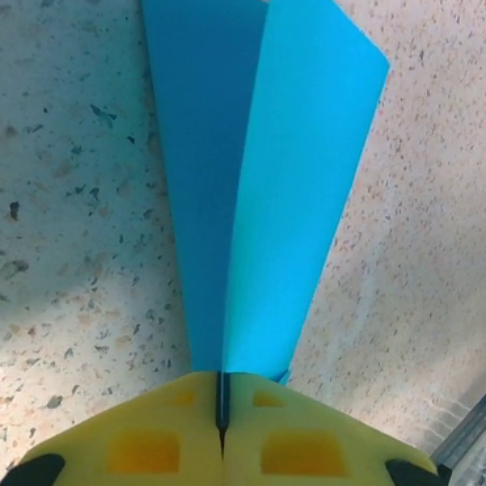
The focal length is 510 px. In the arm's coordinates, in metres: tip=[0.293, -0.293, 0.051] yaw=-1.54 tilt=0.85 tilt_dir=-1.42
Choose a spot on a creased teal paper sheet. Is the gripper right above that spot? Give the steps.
Creased teal paper sheet: at (283, 167)
Spot straight below the gripper: (95, 316)
Offset right in the picture ≈ 0.049 m
Offset up in the picture ≈ 0.029 m
Picture right, in the arm's axes = (cos(yaw), sin(yaw)) = (cos(-1.54), sin(-1.54)) = (0.031, -1.000)
Picture up, in the arm's axes = (-sin(yaw), cos(yaw)) = (1.000, 0.031)
Move = offset right × picture right + offset up × picture up = 0.049 × (0.031, -1.000) + 0.029 × (1.000, 0.031) = (0.031, -0.048) m
Target = tip + move = (0.293, -0.293) + (0.031, -0.048) = (0.324, -0.341) m
Length of the move = √(0.031² + (-0.048)²) = 0.057 m
Lined up (within 0.02 m)? 0.057 ≥ 0.02, so no
